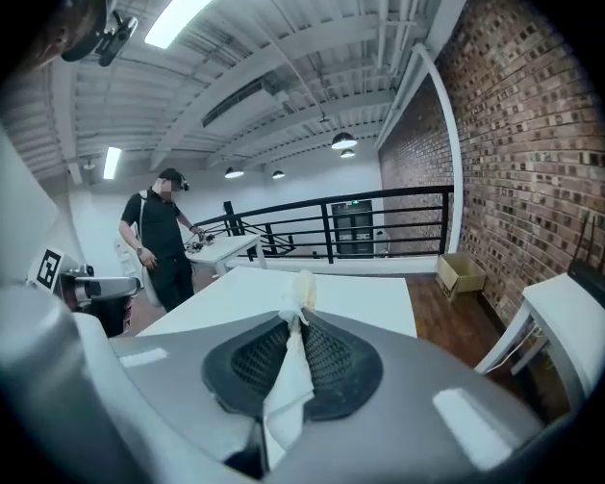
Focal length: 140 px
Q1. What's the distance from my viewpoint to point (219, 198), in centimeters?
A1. 382.8

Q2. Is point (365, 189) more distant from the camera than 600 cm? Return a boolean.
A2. False

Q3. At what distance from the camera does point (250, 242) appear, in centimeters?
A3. 127.9

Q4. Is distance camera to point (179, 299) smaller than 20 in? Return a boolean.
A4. False

